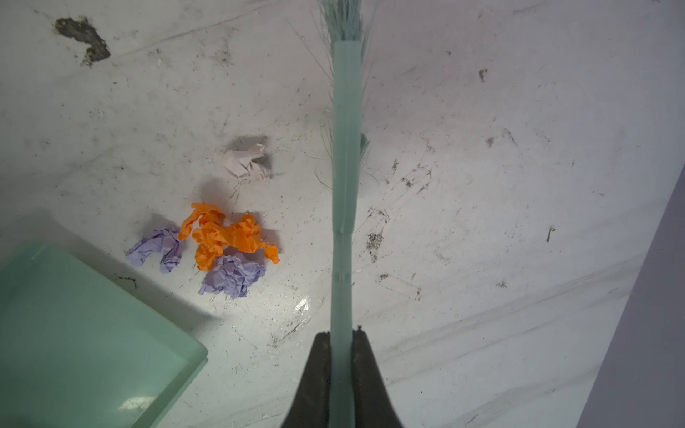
How far is pixel [385, 314] from where the picture was taken?
Measured from the camera, pixel [385, 314] is 0.244 metres away.
How far is pixel [577, 332] from where the picture was taken?
Measured from the camera, pixel [577, 332] is 0.297 metres away.
How far is pixel [285, 100] from where the picture was taken?
Measured from the camera, pixel [285, 100] is 0.190 metres away.
How far is pixel [524, 19] from where the picture was taken?
Measured from the camera, pixel [524, 19] is 0.209 metres away.
How far is pixel [409, 356] from where the picture was taken?
Measured from the camera, pixel [409, 356] is 0.259 metres away.
